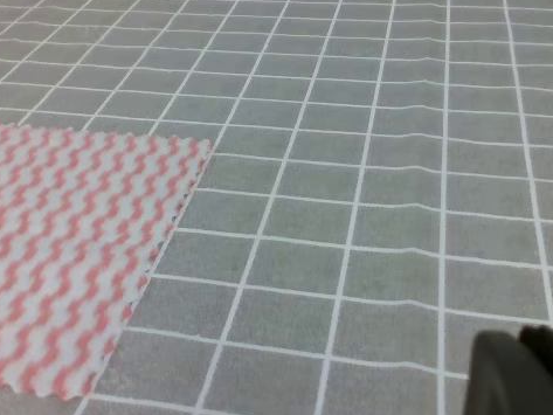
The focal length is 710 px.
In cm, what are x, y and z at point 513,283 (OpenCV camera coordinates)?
(11.1, 3.6, 34.1)

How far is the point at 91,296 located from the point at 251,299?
78 millimetres

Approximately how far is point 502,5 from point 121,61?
0.314m

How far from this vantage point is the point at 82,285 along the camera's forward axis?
0.347 metres

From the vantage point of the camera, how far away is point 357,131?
0.455 metres

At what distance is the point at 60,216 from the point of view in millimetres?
396

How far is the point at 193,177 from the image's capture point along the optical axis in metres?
0.424

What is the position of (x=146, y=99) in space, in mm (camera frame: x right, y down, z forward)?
(-93, -77, 511)

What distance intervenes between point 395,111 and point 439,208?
0.105 m

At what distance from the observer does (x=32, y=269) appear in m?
0.359

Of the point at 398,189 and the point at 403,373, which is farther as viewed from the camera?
the point at 398,189

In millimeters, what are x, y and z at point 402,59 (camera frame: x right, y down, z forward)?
(92, -108, 531)

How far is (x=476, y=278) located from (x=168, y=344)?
0.149m

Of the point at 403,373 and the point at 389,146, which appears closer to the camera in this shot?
the point at 403,373

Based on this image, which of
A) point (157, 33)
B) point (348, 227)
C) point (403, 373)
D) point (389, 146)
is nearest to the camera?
point (403, 373)

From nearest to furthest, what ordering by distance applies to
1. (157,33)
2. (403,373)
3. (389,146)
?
1. (403,373)
2. (389,146)
3. (157,33)

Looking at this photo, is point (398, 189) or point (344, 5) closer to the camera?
point (398, 189)

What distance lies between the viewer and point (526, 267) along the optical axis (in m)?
0.351

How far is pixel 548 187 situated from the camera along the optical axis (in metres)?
0.403

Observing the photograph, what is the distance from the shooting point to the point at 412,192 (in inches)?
15.86

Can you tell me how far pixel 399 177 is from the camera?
0.415 metres

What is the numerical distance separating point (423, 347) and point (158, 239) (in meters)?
0.150
